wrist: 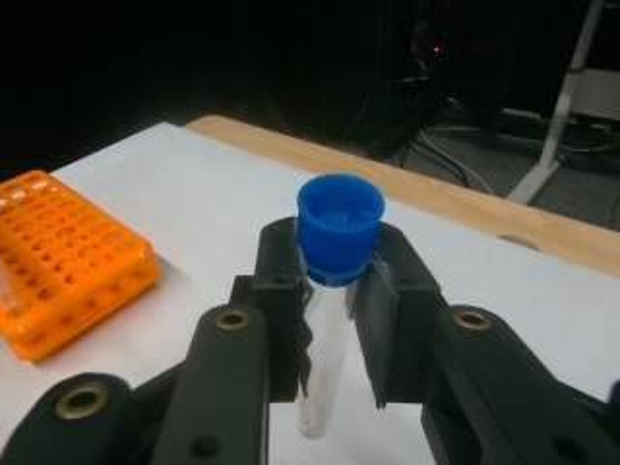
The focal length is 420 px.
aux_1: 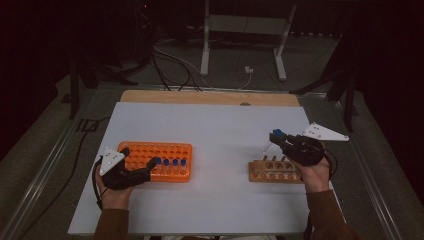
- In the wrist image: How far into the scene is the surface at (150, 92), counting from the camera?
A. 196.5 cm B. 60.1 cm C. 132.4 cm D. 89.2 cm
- C.
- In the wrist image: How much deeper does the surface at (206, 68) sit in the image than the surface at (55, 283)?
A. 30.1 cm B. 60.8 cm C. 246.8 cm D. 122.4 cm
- D.
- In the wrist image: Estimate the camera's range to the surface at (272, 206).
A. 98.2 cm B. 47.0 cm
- B.
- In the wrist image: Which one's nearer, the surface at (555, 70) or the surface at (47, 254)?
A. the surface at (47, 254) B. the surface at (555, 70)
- A.
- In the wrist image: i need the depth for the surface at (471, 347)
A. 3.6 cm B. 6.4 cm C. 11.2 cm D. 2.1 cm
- B.
